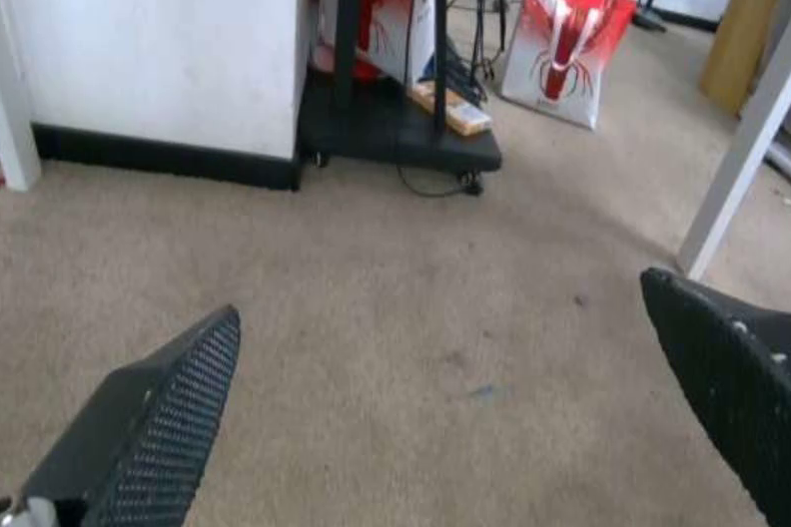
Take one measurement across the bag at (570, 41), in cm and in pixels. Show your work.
Real size ≈ 26.0 cm
Edge pixels: (518, 23), (610, 55)
Size in the image = √((610 - 518)² + (55 - 23)²) = 97 px
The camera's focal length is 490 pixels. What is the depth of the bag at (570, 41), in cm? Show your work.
Depth = focal length · real size / size in the image = 490 · 26.0 / 97 = 131.3 cm
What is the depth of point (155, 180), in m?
0.854
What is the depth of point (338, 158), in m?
1.022
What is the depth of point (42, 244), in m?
0.699
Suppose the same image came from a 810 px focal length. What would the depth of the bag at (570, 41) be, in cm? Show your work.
Depth = focal length · real size / size in the image = 810 · 26.0 / 97 = 217.1 cm
